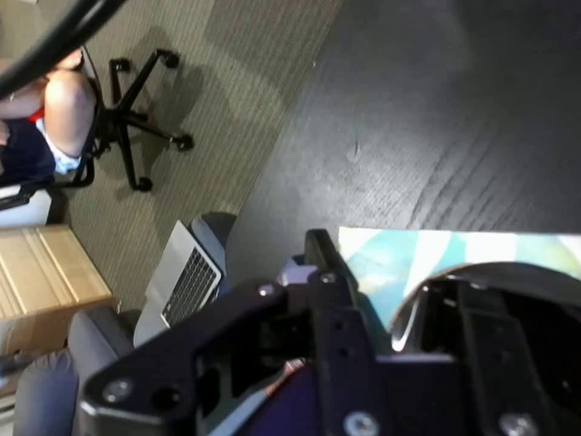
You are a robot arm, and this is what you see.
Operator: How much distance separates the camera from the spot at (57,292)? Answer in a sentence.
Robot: Its depth is about 2.22 m.
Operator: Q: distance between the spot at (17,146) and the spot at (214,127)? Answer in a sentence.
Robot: It's about 0.72 m.
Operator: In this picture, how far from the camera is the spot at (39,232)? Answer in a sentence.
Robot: I'd say 2.53 m.
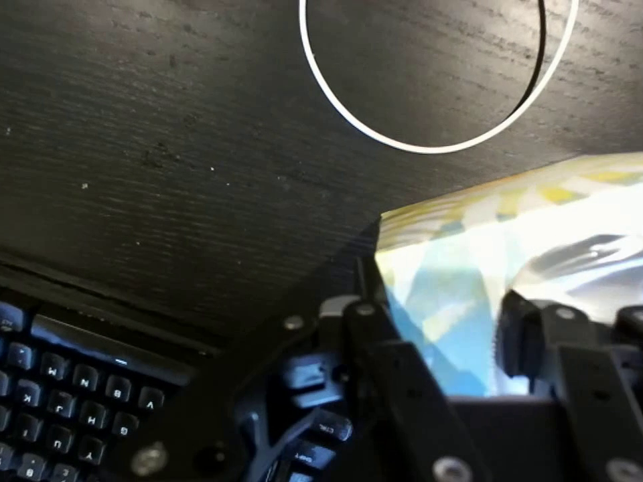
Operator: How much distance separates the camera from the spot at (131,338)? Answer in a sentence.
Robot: Its depth is about 0.27 m.
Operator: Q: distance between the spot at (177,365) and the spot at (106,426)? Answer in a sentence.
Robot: It's about 0.06 m.
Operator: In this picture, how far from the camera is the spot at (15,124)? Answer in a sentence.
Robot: I'd say 0.29 m.
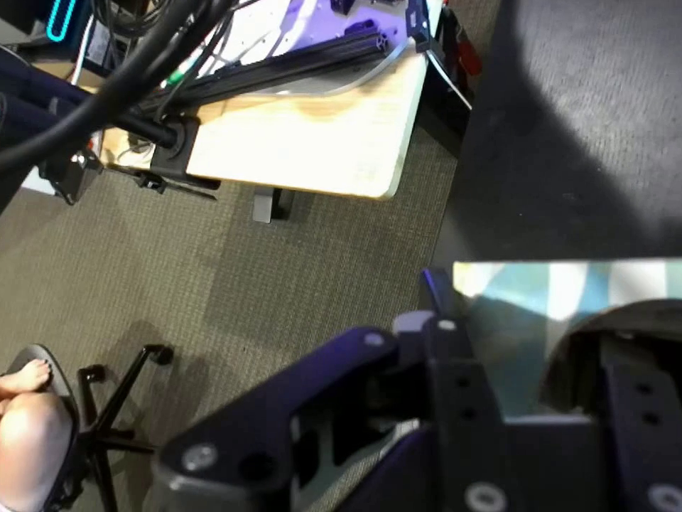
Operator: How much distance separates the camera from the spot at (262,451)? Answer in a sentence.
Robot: Its depth is about 0.09 m.
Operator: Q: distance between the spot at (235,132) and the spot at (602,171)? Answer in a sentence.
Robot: It's about 0.46 m.
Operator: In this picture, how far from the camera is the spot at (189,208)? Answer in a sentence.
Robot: I'd say 1.93 m.
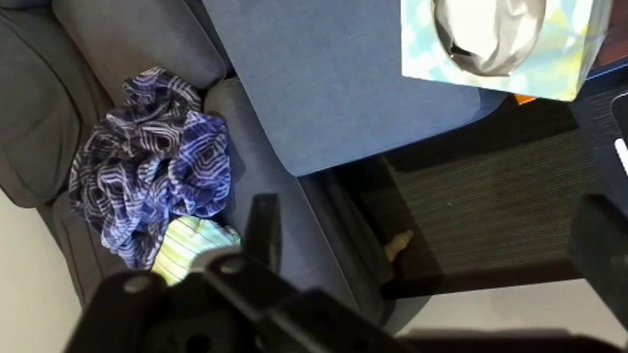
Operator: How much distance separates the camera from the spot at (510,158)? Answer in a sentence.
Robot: Its depth is about 1.38 m.
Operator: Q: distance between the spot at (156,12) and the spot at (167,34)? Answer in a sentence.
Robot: It's about 0.06 m.
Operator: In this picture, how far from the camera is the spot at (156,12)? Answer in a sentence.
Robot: I'd say 1.39 m.
